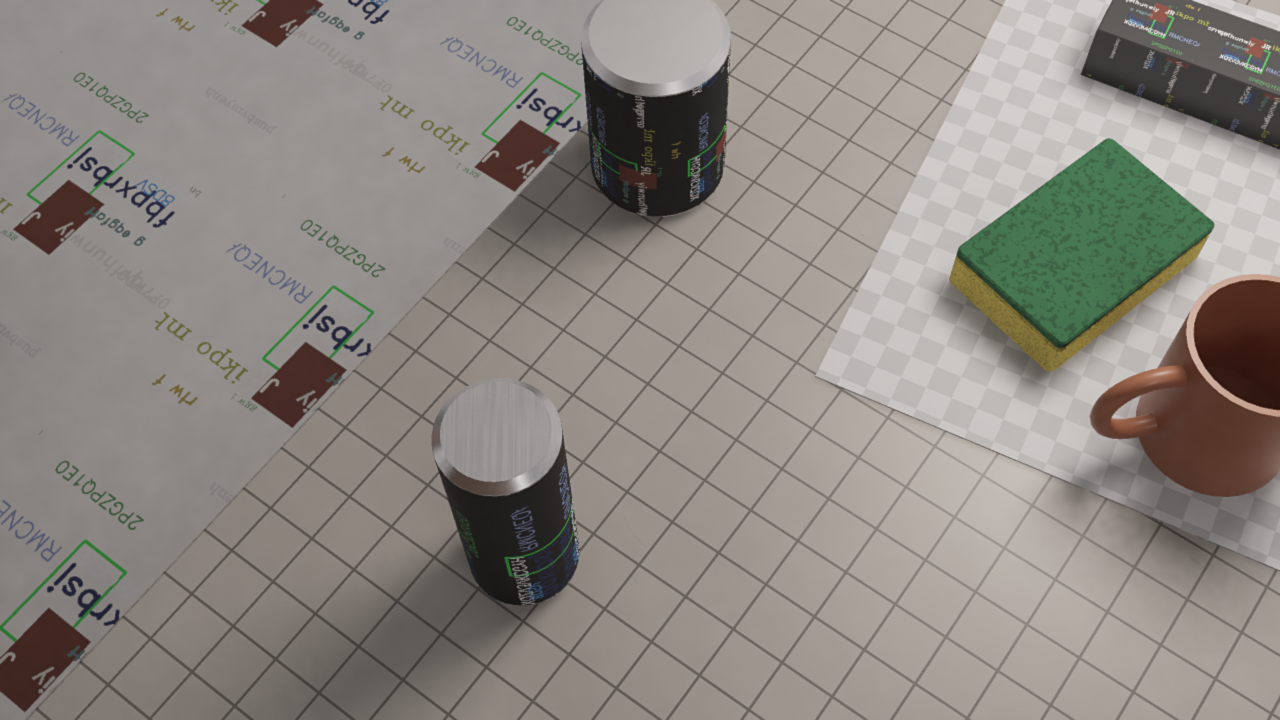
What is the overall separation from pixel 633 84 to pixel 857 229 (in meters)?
0.161

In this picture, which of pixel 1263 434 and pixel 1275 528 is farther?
pixel 1275 528

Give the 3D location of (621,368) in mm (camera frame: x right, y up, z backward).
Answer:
(-10, -4, -763)

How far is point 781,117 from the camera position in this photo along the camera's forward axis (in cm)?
84.1

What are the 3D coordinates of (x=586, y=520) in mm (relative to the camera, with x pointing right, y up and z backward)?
(-26, -78, -722)

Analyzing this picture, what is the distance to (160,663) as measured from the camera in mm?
691

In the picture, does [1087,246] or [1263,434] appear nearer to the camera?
[1263,434]

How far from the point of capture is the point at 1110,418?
2.264ft

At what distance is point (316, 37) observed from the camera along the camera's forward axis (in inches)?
75.84

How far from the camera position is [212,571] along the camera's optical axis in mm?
713

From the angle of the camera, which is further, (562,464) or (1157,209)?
(1157,209)

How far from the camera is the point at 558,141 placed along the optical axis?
1.835m

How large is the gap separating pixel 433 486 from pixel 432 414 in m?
0.040

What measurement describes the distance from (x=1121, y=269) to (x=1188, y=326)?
0.085 meters

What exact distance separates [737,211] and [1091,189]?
0.186 meters

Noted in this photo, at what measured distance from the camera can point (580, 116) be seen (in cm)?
185.4

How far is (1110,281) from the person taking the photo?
0.745 meters

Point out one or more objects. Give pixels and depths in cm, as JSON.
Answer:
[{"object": "sponge", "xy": [1079, 253], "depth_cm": 75.4}, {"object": "can", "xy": [656, 102], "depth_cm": 72.0}]
